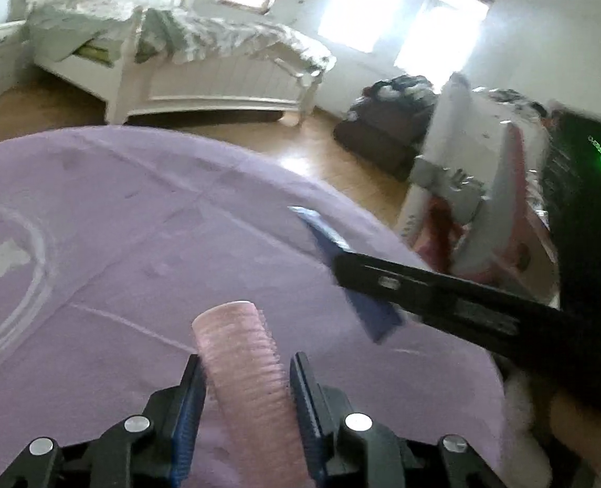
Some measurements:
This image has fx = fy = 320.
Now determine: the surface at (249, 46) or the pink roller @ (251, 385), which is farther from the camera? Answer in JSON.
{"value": "surface at (249, 46)"}
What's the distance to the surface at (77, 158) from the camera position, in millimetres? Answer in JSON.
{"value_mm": 225}
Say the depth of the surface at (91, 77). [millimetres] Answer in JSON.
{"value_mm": 1290}
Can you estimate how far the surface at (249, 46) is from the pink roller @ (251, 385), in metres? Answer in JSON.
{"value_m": 2.000}
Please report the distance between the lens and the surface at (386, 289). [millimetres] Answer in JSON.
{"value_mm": 145}
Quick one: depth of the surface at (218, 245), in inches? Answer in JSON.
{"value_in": 8.7}
